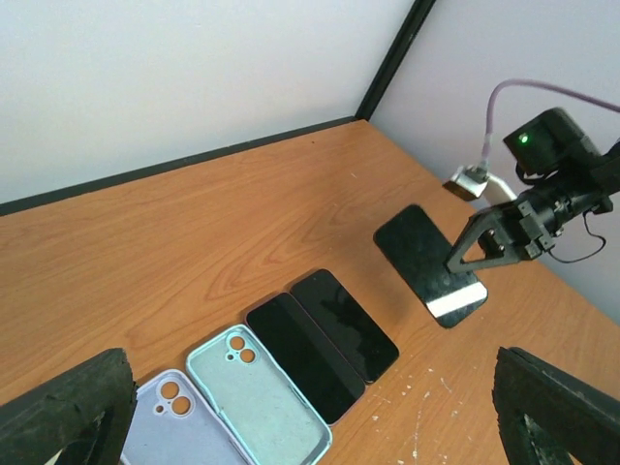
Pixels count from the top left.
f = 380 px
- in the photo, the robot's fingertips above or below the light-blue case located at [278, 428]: Above.
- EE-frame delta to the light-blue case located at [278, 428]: 3.0 centimetres to the left, then 24.4 centimetres down, then 17.3 centimetres forward.
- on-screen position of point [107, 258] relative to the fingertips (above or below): Above.
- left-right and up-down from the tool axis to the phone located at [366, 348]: 6.6 centimetres to the right, then 23.9 centimetres down.
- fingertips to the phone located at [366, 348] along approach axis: 27.9 centimetres.
